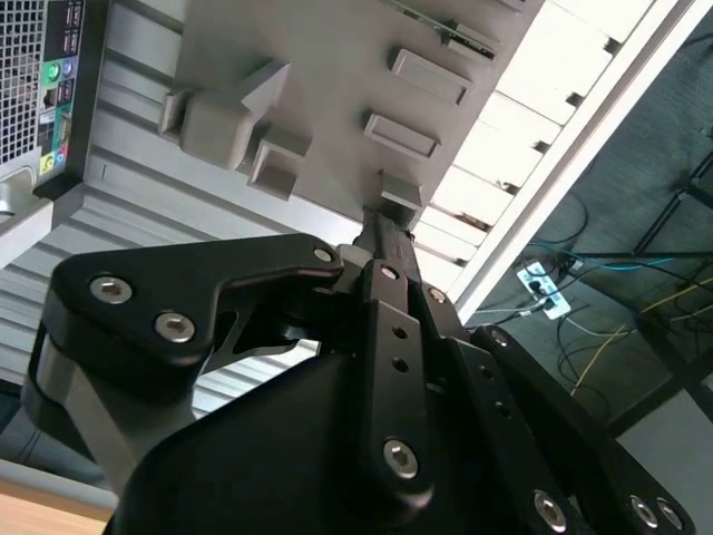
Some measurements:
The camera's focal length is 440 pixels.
1. For the log: distance between the spot at (478, 44) and the tray at (323, 67), in inches? Digits only.
4
2. Which is at a greater distance from the camera, the spot at (214, 51) or the spot at (490, 340)?
spot at (214, 51)
3. Does the spot at (431, 352) or the tray at (323, 67) sit farther from the camera?
tray at (323, 67)
4. Is the spot at (637, 285) more remote from the camera than the spot at (478, 44)? Answer yes or no.
Yes.
5. What's the z-distance of the spot at (681, 427) from the camera, in inches? Digits only.
58
6. How far apart are the spot at (403, 406) and the spot at (214, 51) in real space, point to point, in inches? Digits only.
12
7. What distance separates the spot at (403, 406) from the camera, in inches? Digits only.
3
